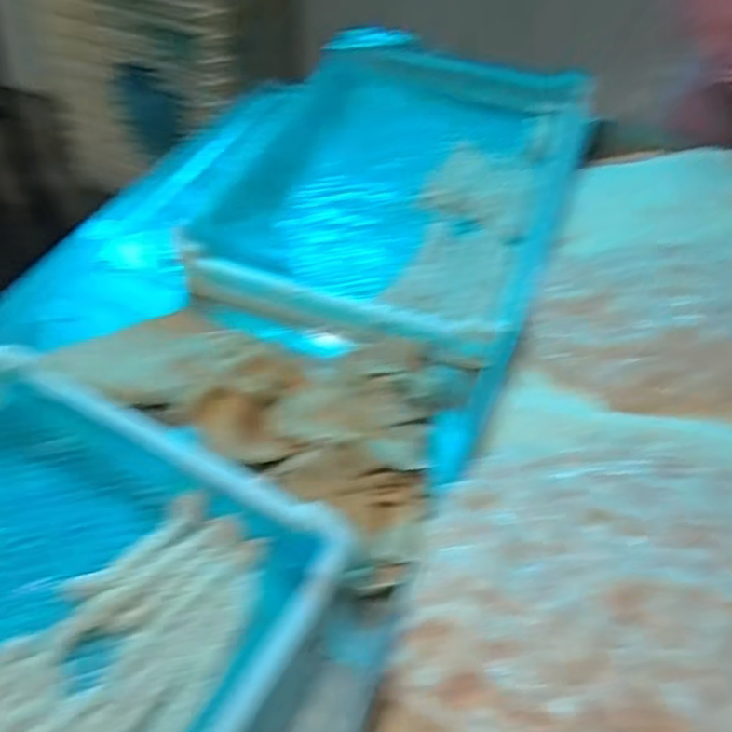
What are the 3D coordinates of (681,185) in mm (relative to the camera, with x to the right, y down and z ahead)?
(343, -196, 769)

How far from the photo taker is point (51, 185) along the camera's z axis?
192.9 centimetres

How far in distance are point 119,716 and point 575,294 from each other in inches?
20.57

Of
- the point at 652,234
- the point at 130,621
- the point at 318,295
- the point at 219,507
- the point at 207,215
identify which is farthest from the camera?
the point at 207,215

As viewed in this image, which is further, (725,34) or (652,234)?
(725,34)

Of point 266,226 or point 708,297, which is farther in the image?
point 266,226

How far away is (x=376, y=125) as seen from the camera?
1.066 metres

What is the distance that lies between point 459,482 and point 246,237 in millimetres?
441

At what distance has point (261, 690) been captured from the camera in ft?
1.529

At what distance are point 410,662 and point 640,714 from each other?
13.6 centimetres

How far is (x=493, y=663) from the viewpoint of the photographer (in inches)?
16.98

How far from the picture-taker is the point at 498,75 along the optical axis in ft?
3.904

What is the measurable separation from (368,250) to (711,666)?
1.868 ft

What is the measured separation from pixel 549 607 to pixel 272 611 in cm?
18.8

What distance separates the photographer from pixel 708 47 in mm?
897

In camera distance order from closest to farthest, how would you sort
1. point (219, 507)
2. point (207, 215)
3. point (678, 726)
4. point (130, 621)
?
point (678, 726)
point (130, 621)
point (219, 507)
point (207, 215)

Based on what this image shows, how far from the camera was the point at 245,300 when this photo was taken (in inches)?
30.96

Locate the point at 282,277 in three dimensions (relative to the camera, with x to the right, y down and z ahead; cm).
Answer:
(-9.3, -9.8, 78.7)

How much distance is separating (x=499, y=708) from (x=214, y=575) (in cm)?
23.9

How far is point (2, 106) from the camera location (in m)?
1.791

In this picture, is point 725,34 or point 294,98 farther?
point 294,98

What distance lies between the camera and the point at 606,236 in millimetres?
738

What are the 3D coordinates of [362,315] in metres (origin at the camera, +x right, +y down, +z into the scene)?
(-0.004, -0.055, 0.766)
